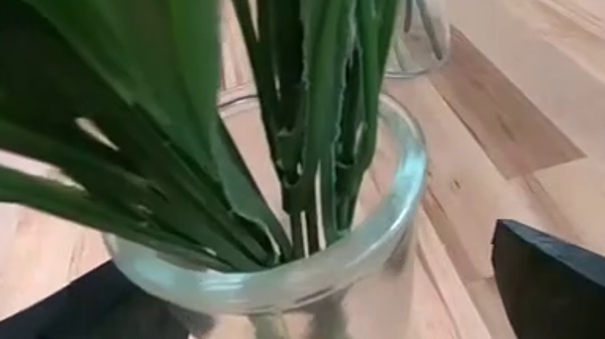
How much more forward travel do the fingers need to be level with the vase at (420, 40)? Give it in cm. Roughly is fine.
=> Approximately 27 centimeters.
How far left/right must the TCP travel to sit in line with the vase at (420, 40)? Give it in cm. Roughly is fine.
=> 7 centimeters to the right.
